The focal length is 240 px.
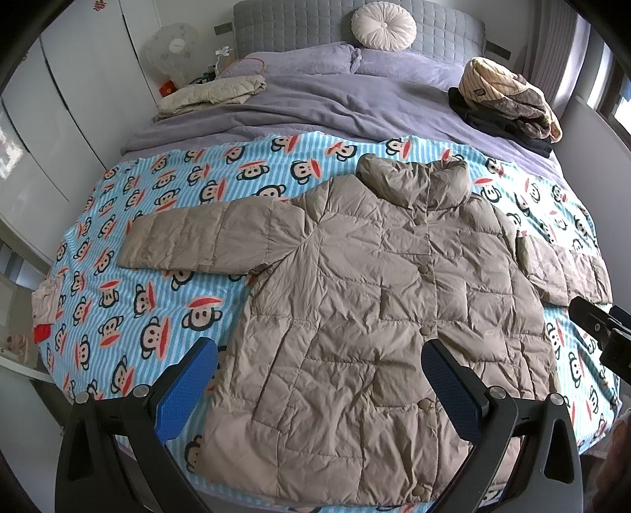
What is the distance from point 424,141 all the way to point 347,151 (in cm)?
21.6

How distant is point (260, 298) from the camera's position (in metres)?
0.355

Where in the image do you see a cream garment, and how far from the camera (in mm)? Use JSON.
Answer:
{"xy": [213, 92], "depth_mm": 674}

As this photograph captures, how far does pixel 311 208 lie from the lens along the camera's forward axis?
1.395 feet

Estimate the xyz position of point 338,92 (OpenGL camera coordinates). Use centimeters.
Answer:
(7.4, 62.4, -68.6)

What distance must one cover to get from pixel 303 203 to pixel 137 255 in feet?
1.239

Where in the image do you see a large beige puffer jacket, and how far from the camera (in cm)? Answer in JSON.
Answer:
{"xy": [375, 299], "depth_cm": 34.5}

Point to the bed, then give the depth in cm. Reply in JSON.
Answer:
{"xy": [315, 98], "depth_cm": 67.7}

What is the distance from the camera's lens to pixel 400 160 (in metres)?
0.528

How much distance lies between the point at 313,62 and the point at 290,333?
1304mm

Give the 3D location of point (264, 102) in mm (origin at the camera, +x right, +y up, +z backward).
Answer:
(-184, 582, -681)

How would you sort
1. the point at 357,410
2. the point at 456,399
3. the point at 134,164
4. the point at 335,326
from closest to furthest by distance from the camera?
the point at 456,399
the point at 357,410
the point at 335,326
the point at 134,164

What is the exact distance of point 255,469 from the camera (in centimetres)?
21.3

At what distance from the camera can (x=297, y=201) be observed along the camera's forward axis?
0.450 metres

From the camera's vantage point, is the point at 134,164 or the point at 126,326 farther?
the point at 134,164

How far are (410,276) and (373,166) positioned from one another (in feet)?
0.725

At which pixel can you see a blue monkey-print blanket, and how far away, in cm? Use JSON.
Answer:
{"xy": [157, 292], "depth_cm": 40.3}

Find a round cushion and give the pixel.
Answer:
(384, 23)

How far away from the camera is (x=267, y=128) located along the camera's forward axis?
0.617 metres

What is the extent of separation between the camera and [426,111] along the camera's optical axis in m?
0.621

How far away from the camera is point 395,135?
55.8cm

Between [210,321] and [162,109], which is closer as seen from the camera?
[210,321]
